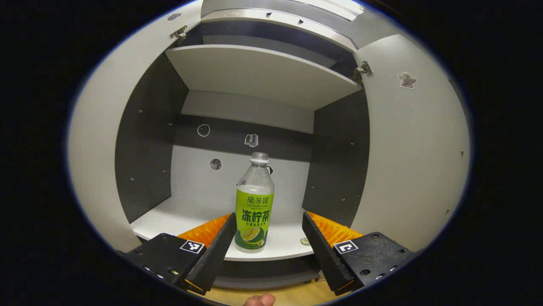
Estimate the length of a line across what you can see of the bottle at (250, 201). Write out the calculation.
Physical size ≈ 5.6 cm
Opposite edges: (235, 201), (273, 203)
Apparent size = sqrt((273 - 235)^2 + (203 - 201)^2) = 38 px
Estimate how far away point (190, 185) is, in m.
0.37
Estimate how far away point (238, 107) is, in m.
0.40
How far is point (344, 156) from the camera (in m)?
0.30
